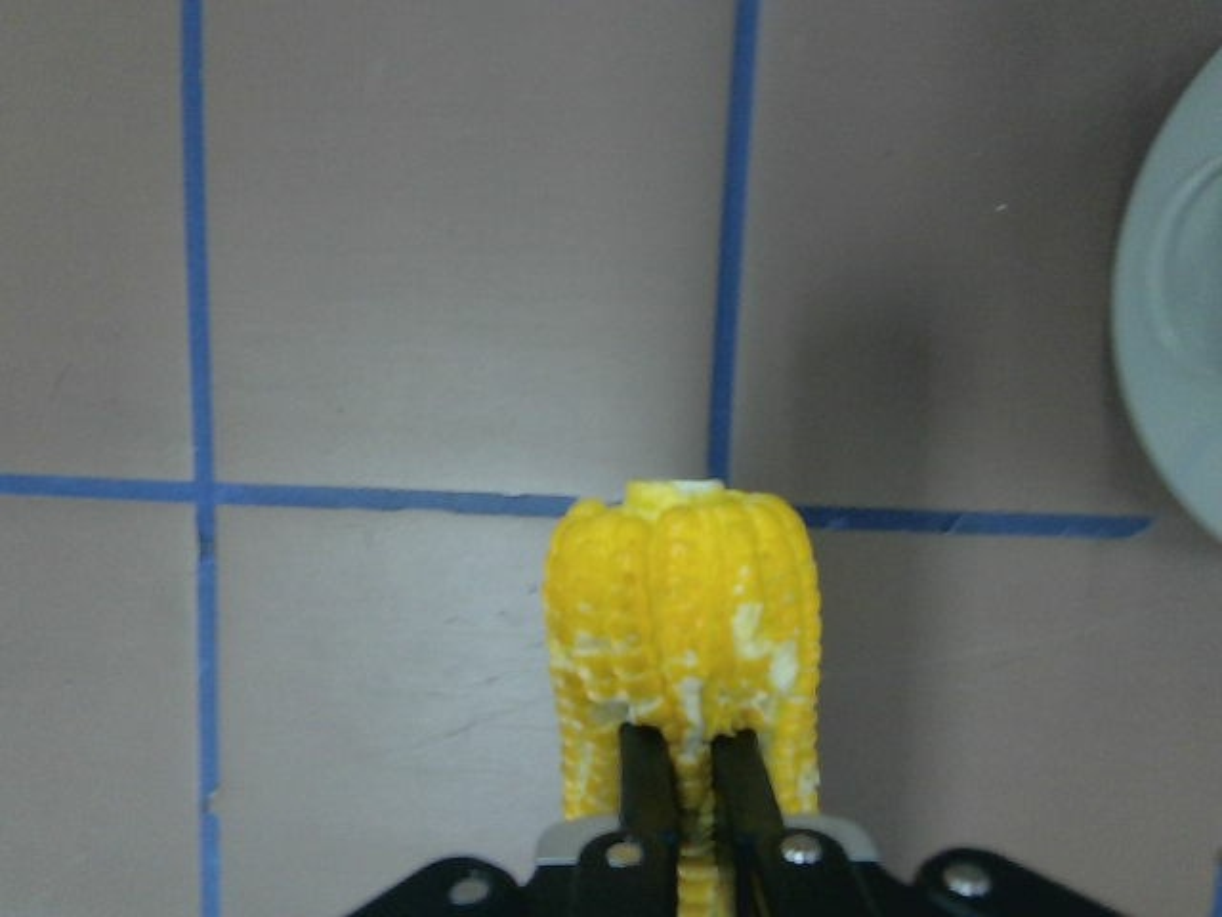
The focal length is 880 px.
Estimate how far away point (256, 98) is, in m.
0.382
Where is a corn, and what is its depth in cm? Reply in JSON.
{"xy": [680, 591], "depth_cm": 15.1}
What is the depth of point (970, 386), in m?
0.372
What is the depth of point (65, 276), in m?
0.394
